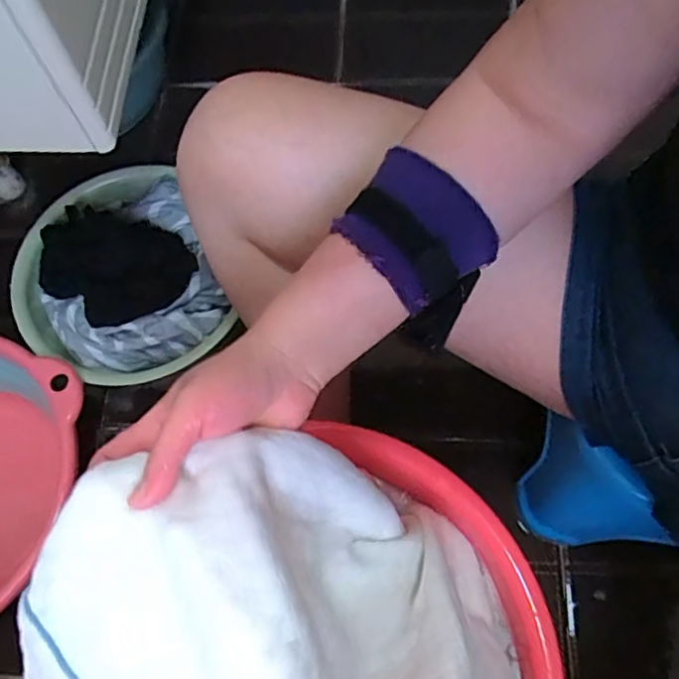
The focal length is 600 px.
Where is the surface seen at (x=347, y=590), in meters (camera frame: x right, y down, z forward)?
(0.006, 0.170, 0.403)

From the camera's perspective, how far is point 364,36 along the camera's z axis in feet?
3.457

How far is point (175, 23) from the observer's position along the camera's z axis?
0.967 m

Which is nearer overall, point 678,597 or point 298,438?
point 298,438

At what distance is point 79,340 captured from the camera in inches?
28.46

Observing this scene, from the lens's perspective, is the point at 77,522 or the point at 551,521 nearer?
the point at 77,522

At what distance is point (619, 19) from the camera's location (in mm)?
269

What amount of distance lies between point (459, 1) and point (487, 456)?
81.3 cm

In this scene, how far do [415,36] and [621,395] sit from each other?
875 mm

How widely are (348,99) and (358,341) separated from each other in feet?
0.668

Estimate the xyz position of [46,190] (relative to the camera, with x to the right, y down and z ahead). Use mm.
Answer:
(-474, -241, 962)

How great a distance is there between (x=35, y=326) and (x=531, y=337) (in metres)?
0.666

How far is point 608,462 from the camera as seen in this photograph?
2.017 feet

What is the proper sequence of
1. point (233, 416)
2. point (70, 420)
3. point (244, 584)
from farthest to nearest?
1. point (70, 420)
2. point (233, 416)
3. point (244, 584)

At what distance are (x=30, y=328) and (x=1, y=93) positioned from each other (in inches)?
15.78

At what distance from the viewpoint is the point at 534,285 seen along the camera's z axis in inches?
18.75

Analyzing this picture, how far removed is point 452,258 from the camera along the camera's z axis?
0.365 m

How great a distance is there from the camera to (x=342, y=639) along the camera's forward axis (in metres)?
0.390

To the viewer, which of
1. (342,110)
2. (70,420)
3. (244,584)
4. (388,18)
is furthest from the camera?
(388,18)

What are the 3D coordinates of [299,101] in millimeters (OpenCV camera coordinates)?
(-30, -175, 438)

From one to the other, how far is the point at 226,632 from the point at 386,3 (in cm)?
107.5

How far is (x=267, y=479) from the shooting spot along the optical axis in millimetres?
328
